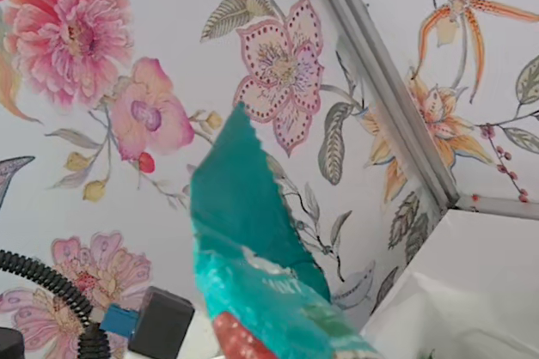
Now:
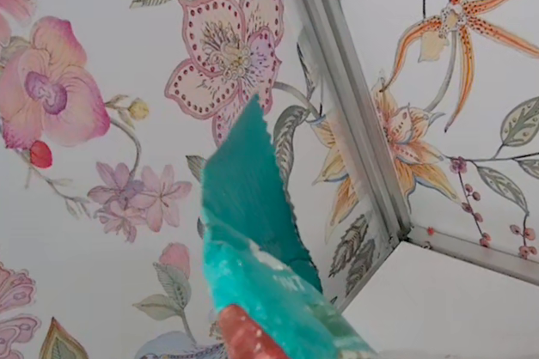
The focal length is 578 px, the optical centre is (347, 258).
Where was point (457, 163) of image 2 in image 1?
[486, 129]
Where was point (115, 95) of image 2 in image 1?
[196, 111]
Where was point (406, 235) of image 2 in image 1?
[454, 204]
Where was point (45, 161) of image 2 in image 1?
[149, 167]
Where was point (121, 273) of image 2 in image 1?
hidden
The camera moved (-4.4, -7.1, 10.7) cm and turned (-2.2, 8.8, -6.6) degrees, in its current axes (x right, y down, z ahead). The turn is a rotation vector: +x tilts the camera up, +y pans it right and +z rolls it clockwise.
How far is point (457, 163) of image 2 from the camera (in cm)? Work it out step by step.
Same point in image 1: (486, 129)
Lens distortion: small, but non-square pixels can throw off triangulation
Depth by eye ≈ 68.4 cm
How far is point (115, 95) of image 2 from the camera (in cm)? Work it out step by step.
Same point in image 1: (196, 111)
Lens distortion: small, but non-square pixels can throw off triangulation
Depth by eye ≈ 51.9 cm
